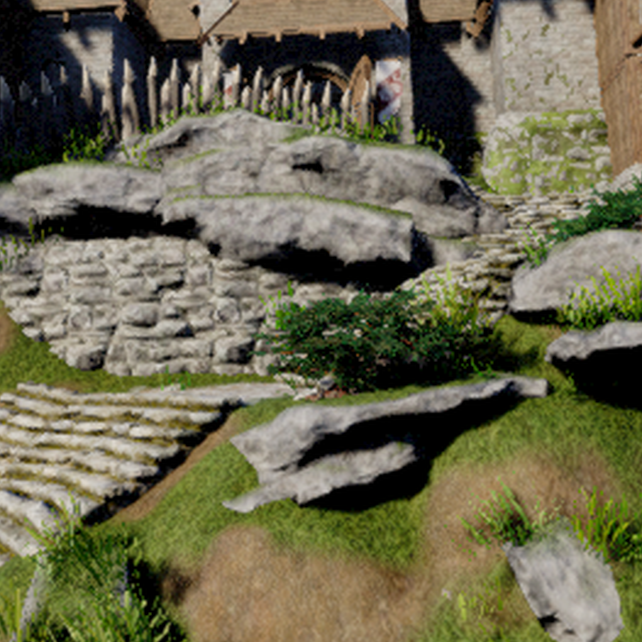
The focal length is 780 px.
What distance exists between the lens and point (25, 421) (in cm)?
1308

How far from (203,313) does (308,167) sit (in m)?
3.56

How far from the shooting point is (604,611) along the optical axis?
23.6 feet

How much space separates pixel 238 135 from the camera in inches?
625

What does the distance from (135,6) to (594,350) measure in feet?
80.2

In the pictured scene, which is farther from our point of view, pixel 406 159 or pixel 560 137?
pixel 560 137

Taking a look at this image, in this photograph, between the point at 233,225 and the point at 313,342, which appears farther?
the point at 233,225

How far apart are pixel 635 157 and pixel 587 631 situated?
15.5 m

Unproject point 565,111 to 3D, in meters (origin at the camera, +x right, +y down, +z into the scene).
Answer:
(7.37, -6.36, 22.64)

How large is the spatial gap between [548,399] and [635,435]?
3.39ft

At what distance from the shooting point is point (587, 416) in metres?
8.66

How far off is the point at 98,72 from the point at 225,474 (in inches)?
746

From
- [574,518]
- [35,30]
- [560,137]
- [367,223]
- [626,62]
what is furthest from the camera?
[35,30]

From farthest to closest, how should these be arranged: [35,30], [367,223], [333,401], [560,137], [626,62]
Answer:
[35,30]
[560,137]
[626,62]
[367,223]
[333,401]

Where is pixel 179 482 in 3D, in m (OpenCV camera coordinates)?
(-1.62, 1.84, 9.42)

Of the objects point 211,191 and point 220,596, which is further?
point 211,191

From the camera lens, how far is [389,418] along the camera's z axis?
8.31 metres

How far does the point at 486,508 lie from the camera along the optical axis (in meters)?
8.17

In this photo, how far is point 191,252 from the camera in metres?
15.3

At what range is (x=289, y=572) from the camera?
801 centimetres

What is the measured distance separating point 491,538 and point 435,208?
30.2 ft

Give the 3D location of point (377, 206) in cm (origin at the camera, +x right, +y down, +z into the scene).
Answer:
(112, -227, 1504)

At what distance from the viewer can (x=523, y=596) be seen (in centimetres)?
754
